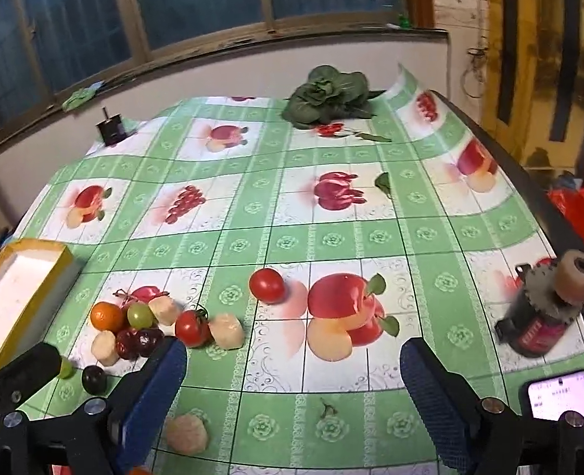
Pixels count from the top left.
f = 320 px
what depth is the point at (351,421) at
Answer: It's 19.3 cm away.
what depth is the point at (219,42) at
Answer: It's 122.5 cm away.
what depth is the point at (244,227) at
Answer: It's 37.1 cm away.
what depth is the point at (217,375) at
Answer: It's 23.5 cm away.
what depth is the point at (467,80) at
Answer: It's 122.7 cm away.
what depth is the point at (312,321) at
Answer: It's 26.4 cm away.
